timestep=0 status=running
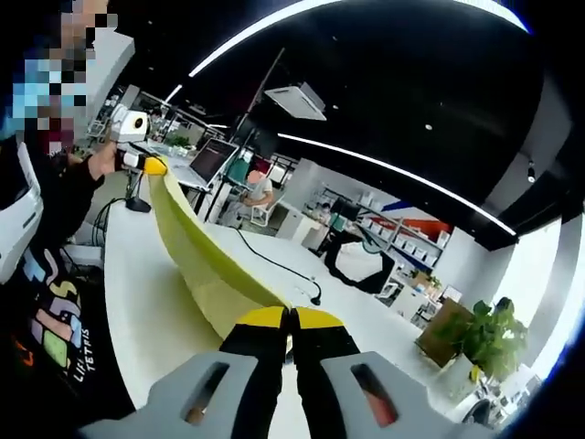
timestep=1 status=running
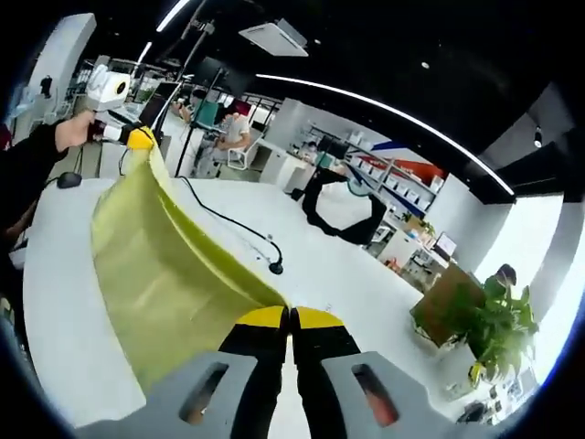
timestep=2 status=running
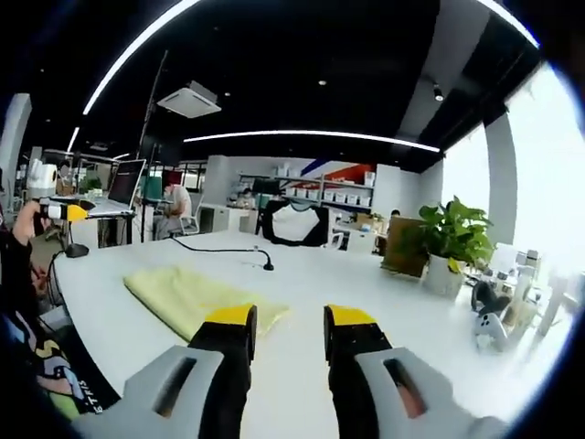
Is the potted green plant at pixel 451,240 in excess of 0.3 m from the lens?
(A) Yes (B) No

(A)

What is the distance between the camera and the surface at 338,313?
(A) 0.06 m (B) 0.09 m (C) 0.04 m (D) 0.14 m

(B)

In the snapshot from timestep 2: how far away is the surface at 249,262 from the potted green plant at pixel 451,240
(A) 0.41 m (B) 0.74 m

(B)

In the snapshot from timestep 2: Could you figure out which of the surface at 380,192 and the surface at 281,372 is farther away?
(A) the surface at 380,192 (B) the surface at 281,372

(A)

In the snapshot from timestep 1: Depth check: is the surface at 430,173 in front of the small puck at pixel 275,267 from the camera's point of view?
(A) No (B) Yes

(A)

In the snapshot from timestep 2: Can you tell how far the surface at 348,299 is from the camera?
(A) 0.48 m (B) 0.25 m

(A)

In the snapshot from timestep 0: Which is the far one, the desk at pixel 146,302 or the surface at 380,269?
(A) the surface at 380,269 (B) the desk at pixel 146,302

(A)

